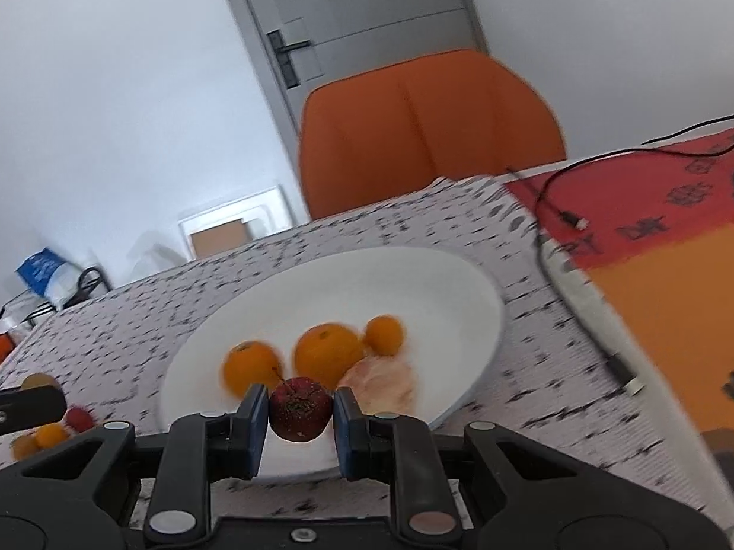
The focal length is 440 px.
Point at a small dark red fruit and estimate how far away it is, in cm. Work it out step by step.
Pixel: (299, 405)
Edges: (300, 377), (300, 442)
Span in pixels = 442 - 377 = 65 px
Physical span ≈ 1.9 cm
Depth = focal length · physical span / span in pixels = 440 · 1.9 / 65 = 12.9 cm
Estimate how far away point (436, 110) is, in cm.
72.4
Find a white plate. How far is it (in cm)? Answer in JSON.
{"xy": [450, 308], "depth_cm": 25.2}
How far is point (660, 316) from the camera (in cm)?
20.4
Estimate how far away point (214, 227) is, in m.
1.775
